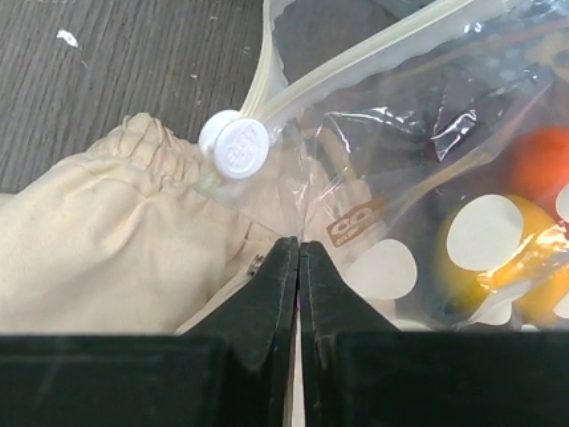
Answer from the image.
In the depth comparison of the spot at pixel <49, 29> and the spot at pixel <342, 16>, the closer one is the spot at pixel <49, 29>.
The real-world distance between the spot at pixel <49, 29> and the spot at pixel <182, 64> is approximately 2.3 in.
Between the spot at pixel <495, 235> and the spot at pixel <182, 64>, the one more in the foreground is the spot at pixel <495, 235>.
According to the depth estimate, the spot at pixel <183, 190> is 8.0 in from the camera.
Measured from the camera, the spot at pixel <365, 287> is 8.1 in away.
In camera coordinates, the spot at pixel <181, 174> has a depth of 8.1 in.
